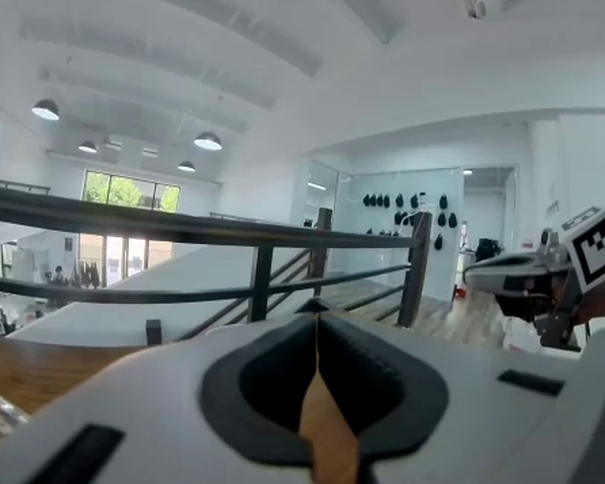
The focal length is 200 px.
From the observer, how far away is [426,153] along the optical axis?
10.093 ft

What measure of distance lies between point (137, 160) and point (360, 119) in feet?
18.166

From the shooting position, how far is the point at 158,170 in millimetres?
4641

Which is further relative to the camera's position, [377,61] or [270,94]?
[270,94]

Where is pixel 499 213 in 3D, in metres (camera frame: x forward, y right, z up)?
(3.429, 4.452, 0.500)

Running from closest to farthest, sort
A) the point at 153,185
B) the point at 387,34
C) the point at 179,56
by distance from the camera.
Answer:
the point at 387,34 → the point at 179,56 → the point at 153,185

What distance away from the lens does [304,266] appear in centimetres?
276.9

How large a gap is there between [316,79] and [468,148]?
2.846 metres

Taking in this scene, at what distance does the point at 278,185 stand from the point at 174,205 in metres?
3.355

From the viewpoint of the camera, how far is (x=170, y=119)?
4207 mm

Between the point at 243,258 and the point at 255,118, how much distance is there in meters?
3.981

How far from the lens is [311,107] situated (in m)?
2.950

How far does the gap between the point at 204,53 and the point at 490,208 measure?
21.829ft

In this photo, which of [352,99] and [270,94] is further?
[270,94]

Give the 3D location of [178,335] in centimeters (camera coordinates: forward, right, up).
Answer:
(189.7, -128.2, -100.0)

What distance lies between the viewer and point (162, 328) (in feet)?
5.902

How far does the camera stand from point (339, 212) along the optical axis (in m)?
4.441

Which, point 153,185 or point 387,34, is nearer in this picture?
point 387,34

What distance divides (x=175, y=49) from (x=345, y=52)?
9.466 ft

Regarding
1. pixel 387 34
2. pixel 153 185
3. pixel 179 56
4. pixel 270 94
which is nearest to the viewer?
pixel 387 34

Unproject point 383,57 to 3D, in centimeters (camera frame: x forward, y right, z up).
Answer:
(186.1, 103.0, 234.8)

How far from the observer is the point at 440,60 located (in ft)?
4.396

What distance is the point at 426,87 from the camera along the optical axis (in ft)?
4.946
